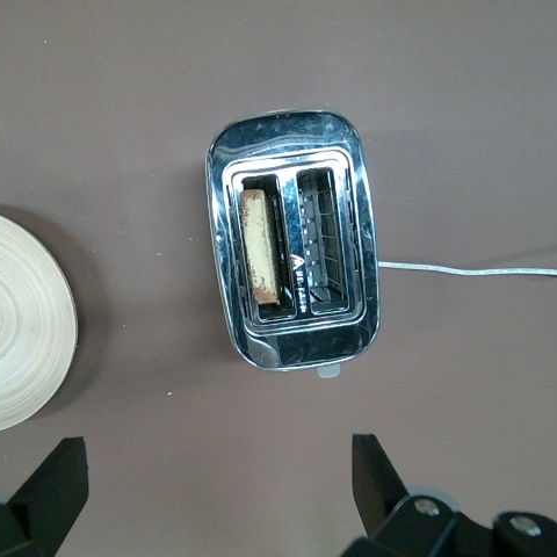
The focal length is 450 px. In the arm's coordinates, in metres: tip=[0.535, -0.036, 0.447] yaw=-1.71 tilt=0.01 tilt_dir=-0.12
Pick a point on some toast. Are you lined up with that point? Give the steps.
Toast: at (259, 246)
Where the gripper would land: (236, 310)
Error right in the image ~ 0.024 m
Error up in the image ~ 0.062 m
Image right, in the arm's axes = (cos(yaw), sin(yaw)) = (cos(-1.71), sin(-1.71)) = (-0.139, -0.990)
Image up, in the arm's axes = (-sin(yaw), cos(yaw)) = (0.990, -0.139)
Move = error right * image right + error up * image up = 0.024 * (-0.139, -0.990) + 0.062 * (0.990, -0.139) = (0.058, -0.032) m
New position = tip + move = (0.535, -0.036) + (0.058, -0.032) = (0.593, -0.068) m
Length of the move = sqrt(0.058**2 + (-0.032)**2) = 0.066 m
Lined up (within 0.02 m)? 0.066 >= 0.02, so no
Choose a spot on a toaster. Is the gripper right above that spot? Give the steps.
Toaster: at (363, 267)
Where the gripper would land: (236, 310)
Error right in the image ~ 0.125 m
Error up in the image ~ 0.041 m
Image right, in the arm's axes = (cos(yaw), sin(yaw)) = (cos(-1.71), sin(-1.71)) = (-0.139, -0.990)
Image up, in the arm's axes = (-sin(yaw), cos(yaw)) = (0.990, -0.139)
Move = error right * image right + error up * image up = 0.125 * (-0.139, -0.990) + 0.041 * (0.990, -0.139) = (0.023, -0.129) m
New position = tip + move = (0.535, -0.036) + (0.023, -0.129) = (0.558, -0.165) m
Length of the move = sqrt(0.023**2 + (-0.129)**2) = 0.131 m
Lined up (within 0.02 m)? 0.131 >= 0.02, so no
